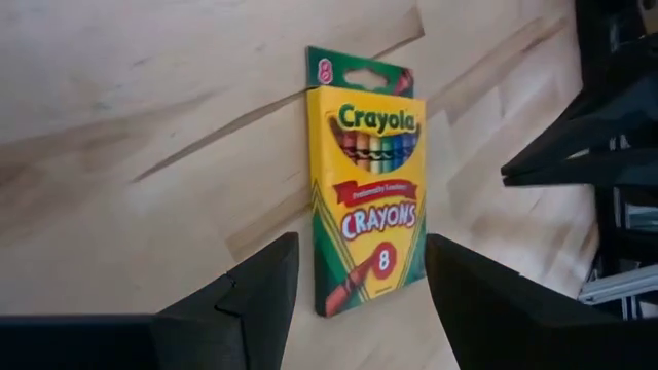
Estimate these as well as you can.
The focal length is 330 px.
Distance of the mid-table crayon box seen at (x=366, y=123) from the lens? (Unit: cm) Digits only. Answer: 14.8
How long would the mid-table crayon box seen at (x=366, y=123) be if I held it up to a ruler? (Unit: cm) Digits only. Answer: 11.4
